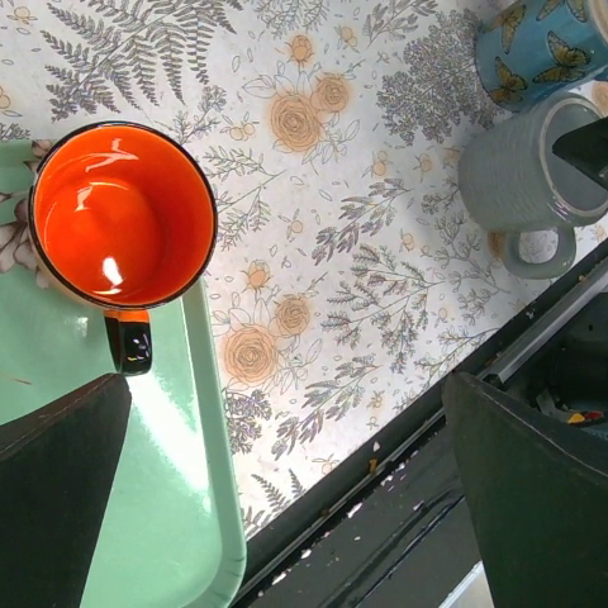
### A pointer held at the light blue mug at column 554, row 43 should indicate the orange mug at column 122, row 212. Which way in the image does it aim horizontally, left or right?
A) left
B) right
A)

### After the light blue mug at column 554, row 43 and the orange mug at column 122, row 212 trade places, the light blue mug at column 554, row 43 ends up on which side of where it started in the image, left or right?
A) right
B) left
B)

